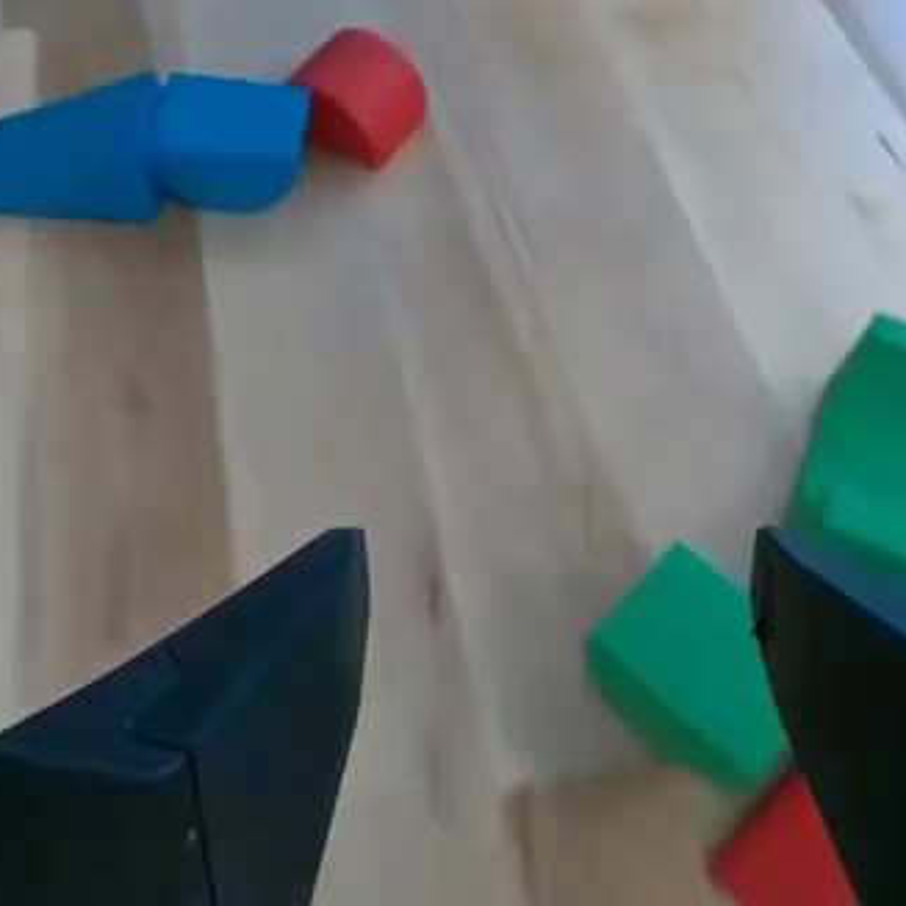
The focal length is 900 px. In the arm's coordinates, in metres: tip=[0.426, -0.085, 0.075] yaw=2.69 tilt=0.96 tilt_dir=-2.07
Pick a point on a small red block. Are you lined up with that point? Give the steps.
Small red block: pixel (361, 76)
Where the gripper would land if lowered vertically: (506, 742)
Error right in the picture ≈ -0.042 m
Error up in the picture ≈ 0.171 m
Picture right, in the arm's axes = (cos(yaw), sin(yaw)) = (cos(2.69), sin(2.69)) = (-0.900, 0.436)
Picture up, in the arm's axes = (-sin(yaw), cos(yaw)) = (-0.436, -0.900)
Move = error right * picture right + error up * picture up = -0.042 * (-0.900, 0.436) + 0.171 * (-0.436, -0.900) = (-0.037, -0.172) m
New position = tip + move = (0.426, -0.085) + (-0.037, -0.172) = (0.389, -0.257) m
Distance to move = sqrt((-0.037)^2 + (-0.172)^2) = 0.176 m
Lined up (within 0.02 m)? 0.176 >= 0.02, so no
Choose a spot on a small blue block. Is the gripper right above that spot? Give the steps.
Small blue block: pixel (231, 126)
Where the gripper would land if lowered vertically: (506, 742)
Error right in the picture ≈ -0.073 m
Error up in the picture ≈ 0.146 m
Picture right, in the arm's axes = (cos(yaw), sin(yaw)) = (cos(2.69), sin(2.69)) = (-0.900, 0.436)
Picture up, in the arm's axes = (-sin(yaw), cos(yaw)) = (-0.436, -0.900)
Move = error right * picture right + error up * picture up = -0.073 * (-0.900, 0.436) + 0.146 * (-0.436, -0.900) = (0.002, -0.163) m
New position = tip + move = (0.426, -0.085) + (0.002, -0.163) = (0.428, -0.248) m
Distance to move = sqrt(0.002^2 + (-0.163)^2) = 0.163 m
Lined up (within 0.02 m)? 0.163 >= 0.02, so no
